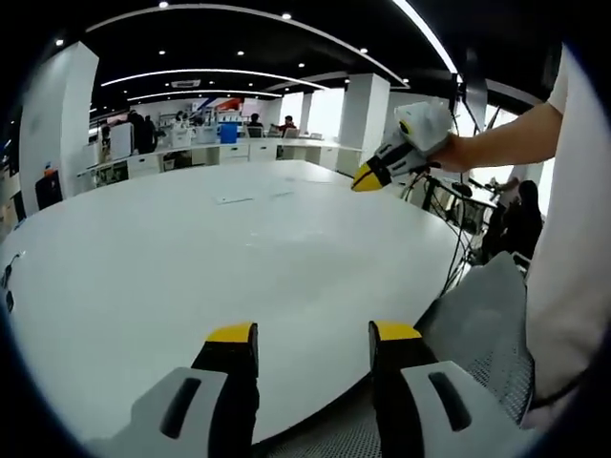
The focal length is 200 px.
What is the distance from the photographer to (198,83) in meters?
4.429

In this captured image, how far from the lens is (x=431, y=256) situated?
1.500 feet

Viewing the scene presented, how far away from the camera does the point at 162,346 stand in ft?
0.572

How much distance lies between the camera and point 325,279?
0.349 metres

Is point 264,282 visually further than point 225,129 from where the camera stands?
No

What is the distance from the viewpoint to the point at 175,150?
1778 mm

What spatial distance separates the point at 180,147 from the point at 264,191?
195.7 cm

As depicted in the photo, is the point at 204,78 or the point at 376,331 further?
the point at 204,78

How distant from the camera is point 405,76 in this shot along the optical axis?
3259 millimetres

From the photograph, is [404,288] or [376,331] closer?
[376,331]

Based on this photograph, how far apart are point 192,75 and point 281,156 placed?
421.9 centimetres

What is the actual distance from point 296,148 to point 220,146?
1.688 metres

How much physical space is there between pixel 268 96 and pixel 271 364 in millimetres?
7272

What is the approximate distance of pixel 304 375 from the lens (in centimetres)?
19.0

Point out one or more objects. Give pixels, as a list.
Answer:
- clear bag (236, 199)
- grey mesh chair (486, 325)

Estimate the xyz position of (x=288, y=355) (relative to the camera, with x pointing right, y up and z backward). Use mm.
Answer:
(-27, -156, -212)

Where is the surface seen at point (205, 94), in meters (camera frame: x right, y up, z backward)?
(-3.579, 4.550, -5.083)

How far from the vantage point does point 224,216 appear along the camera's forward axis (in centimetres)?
51.1
